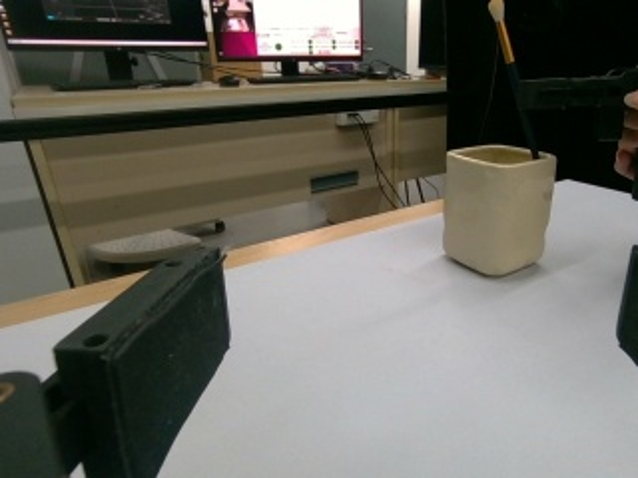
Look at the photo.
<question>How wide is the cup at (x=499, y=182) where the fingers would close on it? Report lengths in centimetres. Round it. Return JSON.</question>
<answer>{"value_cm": 9}</answer>
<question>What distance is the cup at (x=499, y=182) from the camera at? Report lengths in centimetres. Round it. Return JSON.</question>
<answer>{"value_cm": 36}</answer>
